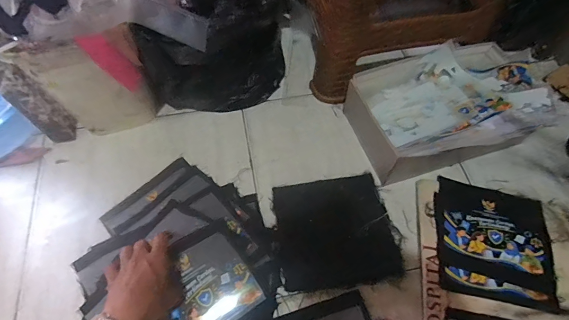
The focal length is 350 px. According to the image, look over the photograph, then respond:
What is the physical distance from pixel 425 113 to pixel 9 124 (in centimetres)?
79.6

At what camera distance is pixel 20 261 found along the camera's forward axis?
562 mm

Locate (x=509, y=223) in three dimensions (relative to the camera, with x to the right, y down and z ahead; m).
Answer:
(0.373, 0.106, 0.578)

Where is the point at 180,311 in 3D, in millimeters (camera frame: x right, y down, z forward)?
(-151, 220, 509)

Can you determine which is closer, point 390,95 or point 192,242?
point 192,242

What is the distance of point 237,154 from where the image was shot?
0.667 m

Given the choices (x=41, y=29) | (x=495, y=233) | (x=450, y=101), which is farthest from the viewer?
(x=450, y=101)

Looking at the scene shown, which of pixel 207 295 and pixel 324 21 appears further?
pixel 324 21

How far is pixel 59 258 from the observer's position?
1.849 feet

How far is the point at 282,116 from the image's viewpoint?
72.3cm

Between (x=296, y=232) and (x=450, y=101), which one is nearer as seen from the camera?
(x=296, y=232)

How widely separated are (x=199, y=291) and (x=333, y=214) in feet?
0.828

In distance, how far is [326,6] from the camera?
0.684 m

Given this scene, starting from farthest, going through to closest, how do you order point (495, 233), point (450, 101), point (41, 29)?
point (450, 101)
point (495, 233)
point (41, 29)

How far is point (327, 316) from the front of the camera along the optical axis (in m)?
0.525

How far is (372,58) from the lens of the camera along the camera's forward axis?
2.326 ft

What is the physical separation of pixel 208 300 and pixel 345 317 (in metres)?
0.205

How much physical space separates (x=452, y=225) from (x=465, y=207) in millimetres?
53

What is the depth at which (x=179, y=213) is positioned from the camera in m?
0.593

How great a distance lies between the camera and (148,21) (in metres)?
0.527

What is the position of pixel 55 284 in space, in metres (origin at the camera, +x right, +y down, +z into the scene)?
(-0.357, 0.194, 0.545)

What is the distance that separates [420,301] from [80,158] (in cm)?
64.0

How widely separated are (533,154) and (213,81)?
23.95 inches
